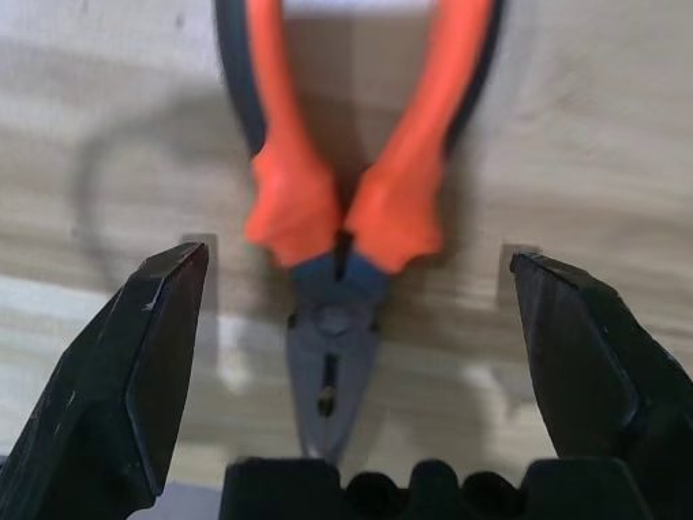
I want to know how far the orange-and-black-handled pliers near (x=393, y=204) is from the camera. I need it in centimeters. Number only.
11.7

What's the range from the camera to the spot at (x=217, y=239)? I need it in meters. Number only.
0.139

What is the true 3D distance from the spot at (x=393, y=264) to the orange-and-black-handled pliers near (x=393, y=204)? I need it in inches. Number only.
0.6

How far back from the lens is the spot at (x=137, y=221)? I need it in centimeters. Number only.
13.6

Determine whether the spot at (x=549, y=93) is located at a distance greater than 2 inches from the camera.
yes

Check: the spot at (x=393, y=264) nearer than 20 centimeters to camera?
yes

